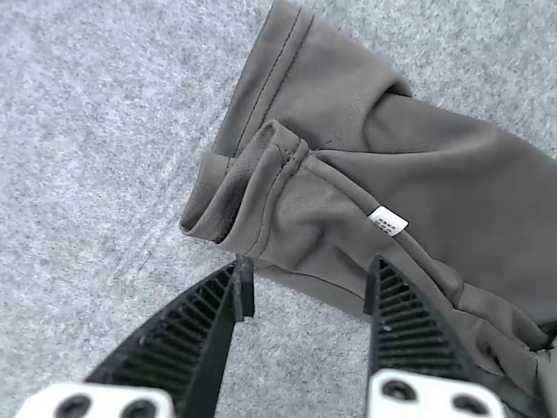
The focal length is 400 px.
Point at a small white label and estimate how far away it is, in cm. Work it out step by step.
Position in the image: (388, 221)
Edges: (374, 209), (401, 231)
Apparent span = sqrt((401 - 374)^2 + (231 - 209)^2) = 35 px
True span: about 1.7 cm
Depth = focal length * true span / apparent span = 400 * 1.7 / 35 = 19.4 cm
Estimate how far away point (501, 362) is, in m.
0.196
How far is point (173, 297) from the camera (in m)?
0.217
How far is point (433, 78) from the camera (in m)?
0.201
